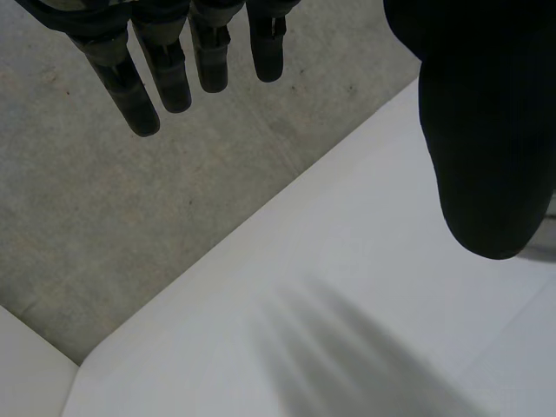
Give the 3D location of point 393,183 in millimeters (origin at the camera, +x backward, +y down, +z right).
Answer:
(-443, -36, 149)

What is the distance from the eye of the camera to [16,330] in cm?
56.4

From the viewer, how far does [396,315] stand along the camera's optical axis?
0.873ft

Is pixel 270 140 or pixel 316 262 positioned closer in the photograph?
pixel 316 262

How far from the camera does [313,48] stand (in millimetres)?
698

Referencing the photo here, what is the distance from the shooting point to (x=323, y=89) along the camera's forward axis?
0.720 metres

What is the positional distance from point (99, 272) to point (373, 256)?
0.521 m

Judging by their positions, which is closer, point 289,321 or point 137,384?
point 289,321

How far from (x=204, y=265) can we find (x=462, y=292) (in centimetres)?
48.0

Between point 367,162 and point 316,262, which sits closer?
point 316,262

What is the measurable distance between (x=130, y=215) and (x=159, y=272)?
123mm

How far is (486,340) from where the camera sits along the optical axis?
0.207 metres

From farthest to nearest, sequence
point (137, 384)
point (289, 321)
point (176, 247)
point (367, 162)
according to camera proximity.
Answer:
point (176, 247), point (367, 162), point (137, 384), point (289, 321)

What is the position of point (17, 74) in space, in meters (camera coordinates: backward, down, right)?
(-0.543, -0.220, -0.419)

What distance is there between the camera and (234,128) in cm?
67.1

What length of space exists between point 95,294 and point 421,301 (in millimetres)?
594

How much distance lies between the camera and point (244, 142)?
0.683 m

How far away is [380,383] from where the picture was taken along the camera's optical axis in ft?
0.746

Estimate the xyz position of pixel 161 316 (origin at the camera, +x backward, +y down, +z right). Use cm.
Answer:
(-56.3, 17.4, -19.5)

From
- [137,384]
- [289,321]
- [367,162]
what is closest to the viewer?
[289,321]

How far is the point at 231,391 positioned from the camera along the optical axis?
31.0cm

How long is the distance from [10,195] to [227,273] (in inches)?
15.30

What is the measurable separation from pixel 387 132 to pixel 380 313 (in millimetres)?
414
